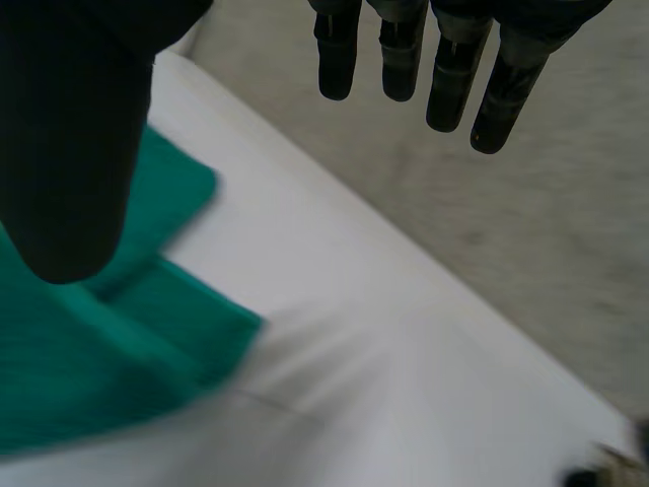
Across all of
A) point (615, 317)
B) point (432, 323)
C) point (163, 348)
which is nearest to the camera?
point (163, 348)

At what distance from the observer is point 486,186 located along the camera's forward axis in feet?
2.08

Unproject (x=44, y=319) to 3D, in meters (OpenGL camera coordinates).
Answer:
(-0.141, -0.040, -0.201)

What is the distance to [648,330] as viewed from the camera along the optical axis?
0.55 metres

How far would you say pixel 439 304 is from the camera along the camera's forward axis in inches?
20.94

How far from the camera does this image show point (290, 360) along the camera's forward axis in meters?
0.28

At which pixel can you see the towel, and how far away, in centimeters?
[90, 346], 20.2 centimeters

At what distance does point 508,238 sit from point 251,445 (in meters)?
0.54

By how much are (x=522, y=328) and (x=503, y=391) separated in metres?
0.24

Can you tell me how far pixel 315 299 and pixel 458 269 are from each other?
0.39 meters

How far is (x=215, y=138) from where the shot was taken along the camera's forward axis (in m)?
0.57

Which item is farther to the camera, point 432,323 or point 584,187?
point 584,187

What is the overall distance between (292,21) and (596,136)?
1.894 feet

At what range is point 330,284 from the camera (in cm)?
39.8

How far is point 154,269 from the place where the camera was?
0.28 metres

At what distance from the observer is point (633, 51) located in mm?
530

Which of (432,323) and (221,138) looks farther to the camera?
(221,138)

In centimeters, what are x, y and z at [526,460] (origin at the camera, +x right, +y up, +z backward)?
(17.5, -18.7, -33.7)
